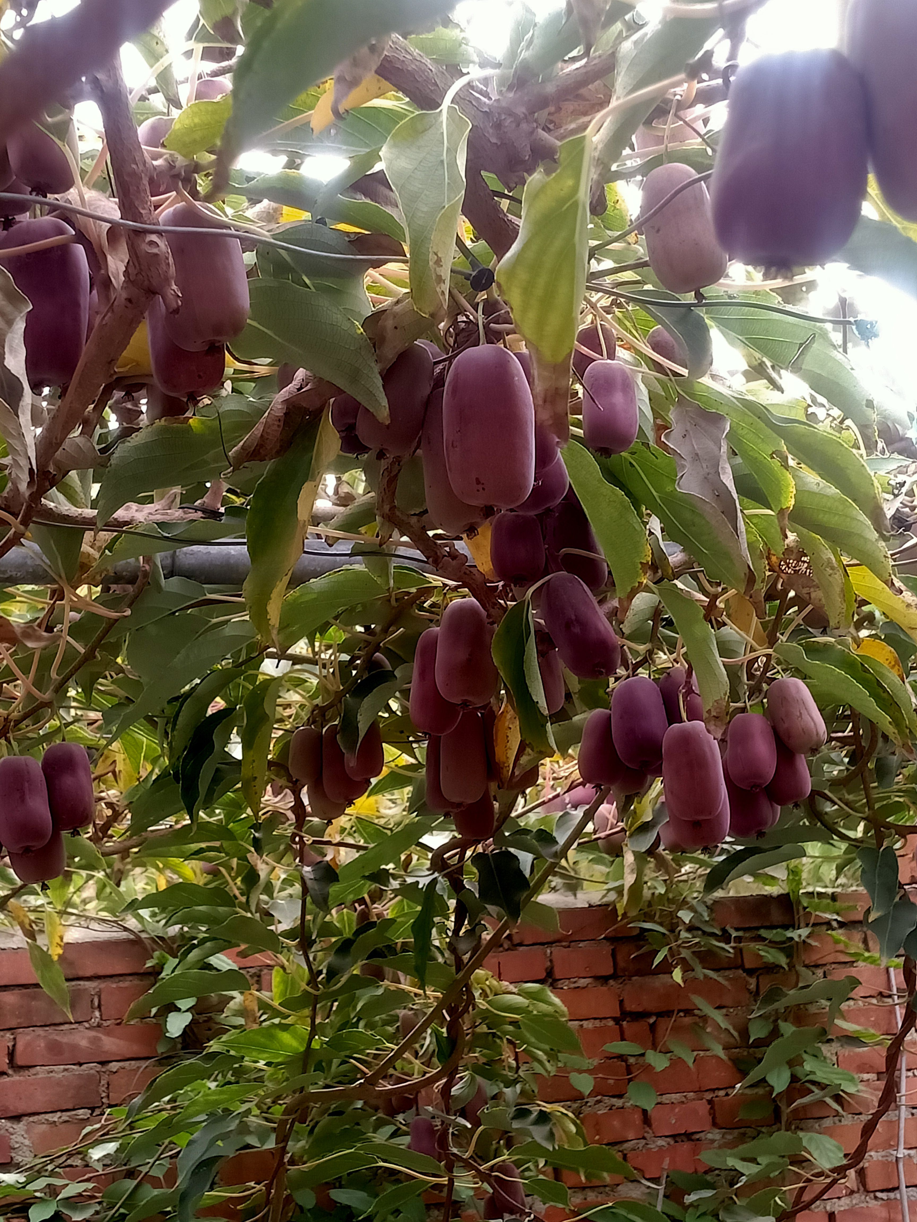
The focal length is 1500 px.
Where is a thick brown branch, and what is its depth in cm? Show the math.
Location: (136, 276)
Opposite edges: (51, 485), (117, 64)
Span in the image = sqrt((117 - 51)^2 + (485 - 64)^2) = 426 px
True span ≈ 18.6 cm
Depth = focal length * true span / span in the image = 1500 * 18.6 / 426 = 65.5 cm
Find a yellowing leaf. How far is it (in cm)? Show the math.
Location: (350, 101)
Opposite edges: (311, 121), (386, 81)
Span in the image = sqrt((386 - 311)^2 + (121 - 81)^2) = 85 px
True span ≈ 3.9 cm
Depth = focal length * true span / span in the image = 1500 * 3.9 / 85 = 68.8 cm
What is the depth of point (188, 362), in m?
0.704
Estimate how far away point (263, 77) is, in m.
0.484
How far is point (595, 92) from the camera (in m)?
0.726
